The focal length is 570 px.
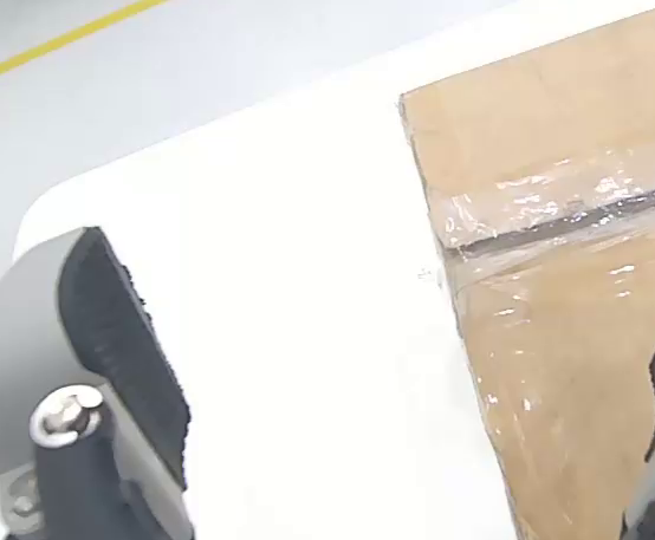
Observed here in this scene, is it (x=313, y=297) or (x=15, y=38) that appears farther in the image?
(x=15, y=38)

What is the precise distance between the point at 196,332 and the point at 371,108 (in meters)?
0.267

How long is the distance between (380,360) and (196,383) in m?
0.148

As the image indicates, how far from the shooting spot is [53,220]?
634mm

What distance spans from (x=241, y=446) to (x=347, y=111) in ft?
1.072

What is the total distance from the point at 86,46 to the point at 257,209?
201.4 centimetres

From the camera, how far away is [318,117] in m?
0.572

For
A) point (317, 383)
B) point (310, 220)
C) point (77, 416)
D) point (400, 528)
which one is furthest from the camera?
point (310, 220)

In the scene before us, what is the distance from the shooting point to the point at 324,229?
1.615 ft

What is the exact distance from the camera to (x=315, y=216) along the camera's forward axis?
503mm

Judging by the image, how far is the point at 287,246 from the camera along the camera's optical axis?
49.8 cm

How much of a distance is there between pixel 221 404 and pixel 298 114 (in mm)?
302

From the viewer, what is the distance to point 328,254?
0.478 meters

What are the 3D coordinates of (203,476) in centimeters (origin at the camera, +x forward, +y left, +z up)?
(41.5, 8.6, -14.5)

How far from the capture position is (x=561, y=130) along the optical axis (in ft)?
0.796

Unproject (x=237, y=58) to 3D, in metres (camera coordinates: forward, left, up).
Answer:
(1.814, 0.287, 0.672)

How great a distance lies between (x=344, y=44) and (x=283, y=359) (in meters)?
1.436

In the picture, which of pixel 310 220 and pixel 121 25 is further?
pixel 121 25

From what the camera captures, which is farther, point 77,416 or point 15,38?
point 15,38

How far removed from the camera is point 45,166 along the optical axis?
185.9cm

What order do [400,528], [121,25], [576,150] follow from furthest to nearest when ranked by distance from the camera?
[121,25]
[400,528]
[576,150]

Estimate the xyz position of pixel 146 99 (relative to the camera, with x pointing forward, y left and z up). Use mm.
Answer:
(1865, 579, 545)

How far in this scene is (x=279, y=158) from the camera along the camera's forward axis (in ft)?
1.838
